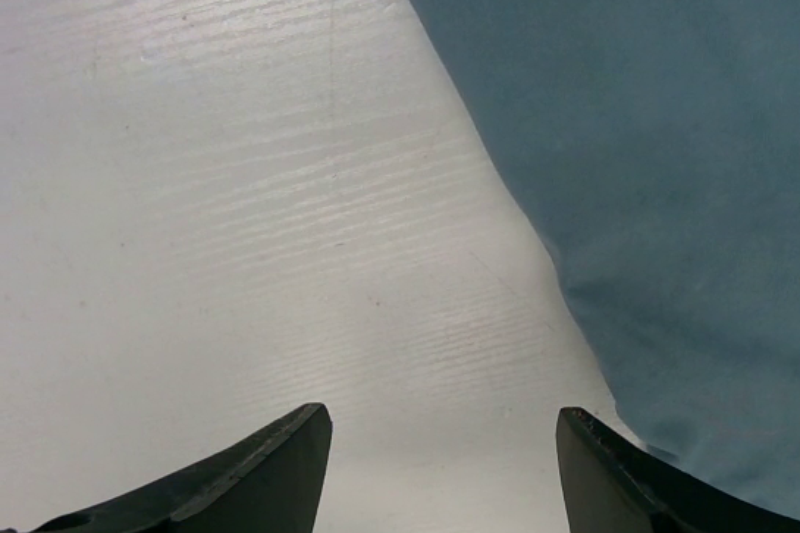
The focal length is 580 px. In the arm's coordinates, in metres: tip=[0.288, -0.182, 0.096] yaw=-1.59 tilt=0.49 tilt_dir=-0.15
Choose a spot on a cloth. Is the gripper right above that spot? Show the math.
Cloth: at (720, 156)
Going straight down, the gripper lands at: (436, 316)
Gap right in the image ≈ 0.098 m
Gap up in the image ≈ 0.060 m
Image right, in the arm's axes = (cos(yaw), sin(yaw)) = (cos(-1.59), sin(-1.59)) = (-0.019, -1.000)
Image up, in the arm's axes = (-sin(yaw), cos(yaw)) = (1.000, -0.019)
Move = gap right × image right + gap up × image up = 0.098 × (-0.019, -1.000) + 0.060 × (1.000, -0.019) = (0.058, -0.099) m
New position = tip + move = (0.288, -0.182) + (0.058, -0.099) = (0.346, -0.281) m
Length of the move = √(0.058² + (-0.099)²) = 0.115 m
Lined up (within 0.02 m)? 0.115 ≥ 0.02, so no
